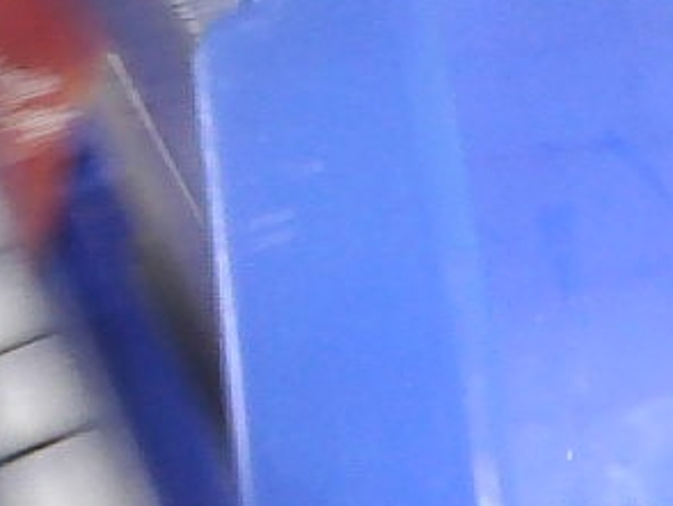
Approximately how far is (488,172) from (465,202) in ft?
0.58

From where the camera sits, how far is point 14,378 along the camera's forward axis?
1.209ft

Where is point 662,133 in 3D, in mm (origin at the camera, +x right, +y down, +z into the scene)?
(81, -30, 279)

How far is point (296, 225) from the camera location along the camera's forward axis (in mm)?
103

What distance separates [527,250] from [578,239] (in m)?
0.01

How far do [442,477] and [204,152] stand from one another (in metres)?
0.04

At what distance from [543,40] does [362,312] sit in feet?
0.66

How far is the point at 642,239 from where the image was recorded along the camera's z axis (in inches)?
10.74

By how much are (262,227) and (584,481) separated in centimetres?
17.5

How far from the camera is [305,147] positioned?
0.11 metres

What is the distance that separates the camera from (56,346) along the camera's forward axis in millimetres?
376

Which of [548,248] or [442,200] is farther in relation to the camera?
[548,248]

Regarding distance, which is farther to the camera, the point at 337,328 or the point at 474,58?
the point at 474,58

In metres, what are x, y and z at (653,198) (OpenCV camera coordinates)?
(0.078, -0.013, 0.275)

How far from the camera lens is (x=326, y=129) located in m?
0.11

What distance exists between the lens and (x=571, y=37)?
11.22 inches

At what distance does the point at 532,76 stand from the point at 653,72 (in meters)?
0.03

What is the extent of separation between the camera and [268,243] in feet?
0.34

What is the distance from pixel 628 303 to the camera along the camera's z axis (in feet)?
0.88

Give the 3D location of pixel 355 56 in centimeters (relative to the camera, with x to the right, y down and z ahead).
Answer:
(0.2, -1.9, 11.2)

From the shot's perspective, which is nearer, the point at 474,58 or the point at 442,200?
the point at 442,200
